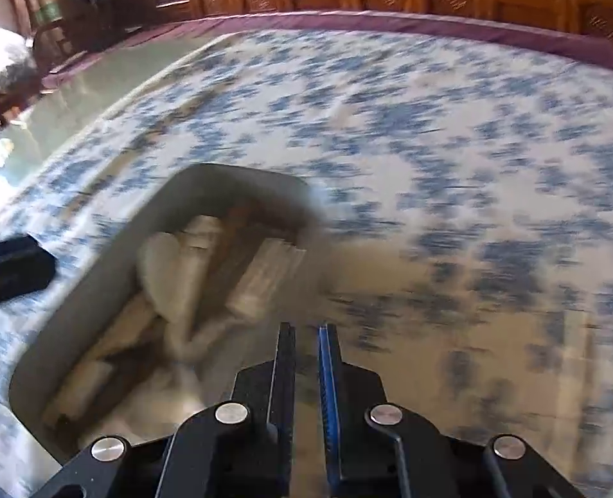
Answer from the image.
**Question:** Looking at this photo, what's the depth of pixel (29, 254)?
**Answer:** 13.8 cm

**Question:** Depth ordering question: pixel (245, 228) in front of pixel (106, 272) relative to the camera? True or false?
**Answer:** False

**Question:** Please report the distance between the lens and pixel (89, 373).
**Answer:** 21.1 cm

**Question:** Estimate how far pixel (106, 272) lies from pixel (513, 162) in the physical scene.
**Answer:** 33.3 cm

